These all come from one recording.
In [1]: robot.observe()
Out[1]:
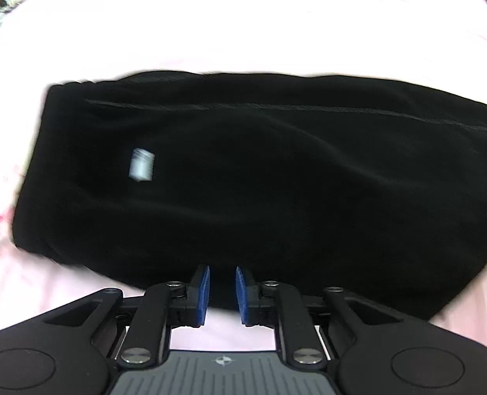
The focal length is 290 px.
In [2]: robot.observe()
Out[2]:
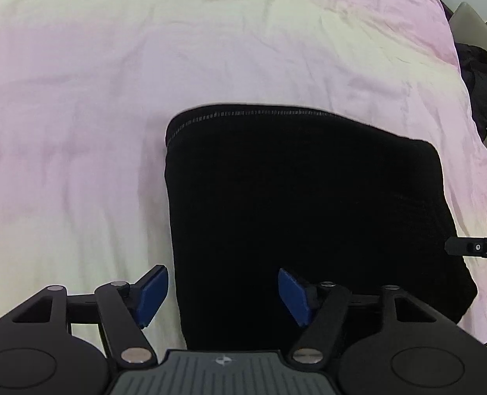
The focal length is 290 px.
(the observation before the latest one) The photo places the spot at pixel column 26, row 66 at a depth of 42.8 centimeters.
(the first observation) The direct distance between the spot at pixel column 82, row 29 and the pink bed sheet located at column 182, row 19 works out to 23.5 centimeters.
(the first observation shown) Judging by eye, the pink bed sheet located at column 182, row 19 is 50.4 centimeters from the camera.
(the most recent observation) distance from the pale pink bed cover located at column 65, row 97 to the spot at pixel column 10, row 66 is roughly 9.6 centimeters
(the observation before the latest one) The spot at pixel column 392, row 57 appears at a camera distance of 47.4 centimeters.
